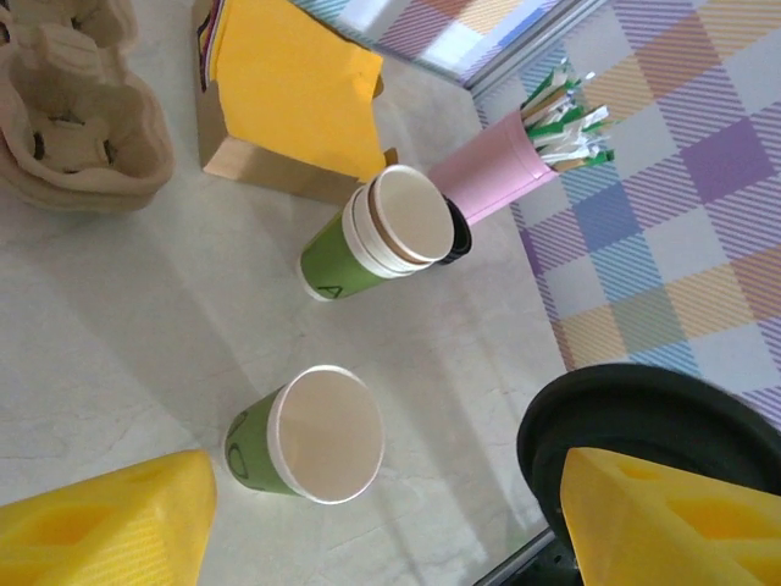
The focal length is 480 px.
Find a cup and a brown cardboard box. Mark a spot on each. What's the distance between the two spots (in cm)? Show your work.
Cup: pixel (310, 440), depth ~ 33.8 cm
Brown cardboard box: pixel (228, 158), depth ~ 43.3 cm
Difference in the image plane ~ 24.3 cm
Depth difference = 43.3 - 33.8 = 9.5 cm
Straight-line distance = sqrt(difference in the image plane**2 + depth difference**2) = sqrt(24.3**2 + 9.5**2) = 26.1 cm
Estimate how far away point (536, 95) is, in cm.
57.3
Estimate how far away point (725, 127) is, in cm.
66.1
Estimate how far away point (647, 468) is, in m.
0.079
